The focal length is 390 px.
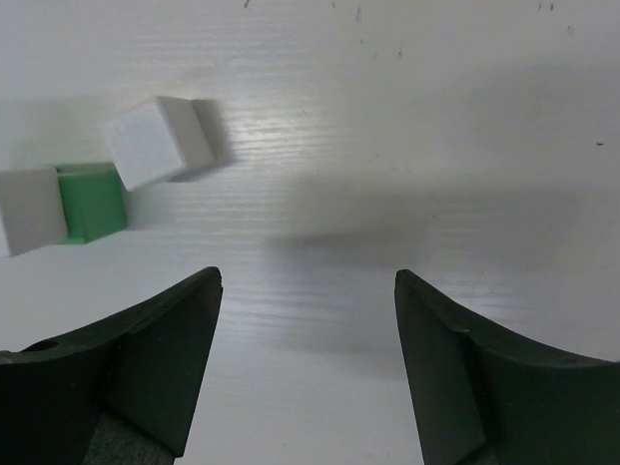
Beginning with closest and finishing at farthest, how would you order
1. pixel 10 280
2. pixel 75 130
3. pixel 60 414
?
pixel 60 414
pixel 75 130
pixel 10 280

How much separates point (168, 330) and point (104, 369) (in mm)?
29

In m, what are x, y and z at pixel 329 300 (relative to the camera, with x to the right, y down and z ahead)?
(0.010, 0.033, 0.188)

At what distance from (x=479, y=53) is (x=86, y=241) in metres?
0.181

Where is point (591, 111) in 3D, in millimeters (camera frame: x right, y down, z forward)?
(112, -48, 151)

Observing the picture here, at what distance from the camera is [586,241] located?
163 mm

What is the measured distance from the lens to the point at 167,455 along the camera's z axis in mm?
102

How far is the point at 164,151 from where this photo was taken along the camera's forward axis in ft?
0.523

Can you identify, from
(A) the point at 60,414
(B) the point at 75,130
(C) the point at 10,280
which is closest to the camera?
(A) the point at 60,414

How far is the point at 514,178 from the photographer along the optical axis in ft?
0.530

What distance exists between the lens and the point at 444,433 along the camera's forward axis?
8.9 centimetres

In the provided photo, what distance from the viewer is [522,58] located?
150 mm

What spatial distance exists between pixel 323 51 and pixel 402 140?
0.049 m

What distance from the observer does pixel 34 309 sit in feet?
0.707

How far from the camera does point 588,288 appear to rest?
168 millimetres

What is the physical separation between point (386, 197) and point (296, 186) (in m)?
0.041

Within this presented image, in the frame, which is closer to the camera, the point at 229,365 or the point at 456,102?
the point at 456,102

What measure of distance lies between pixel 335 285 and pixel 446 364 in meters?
0.101

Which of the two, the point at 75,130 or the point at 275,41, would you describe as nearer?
the point at 275,41

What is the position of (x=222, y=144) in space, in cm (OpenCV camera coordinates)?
(-4.0, -4.0, 17.8)

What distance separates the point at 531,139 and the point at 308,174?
3.72 inches

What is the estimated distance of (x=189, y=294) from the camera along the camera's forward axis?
118mm

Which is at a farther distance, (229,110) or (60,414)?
(229,110)
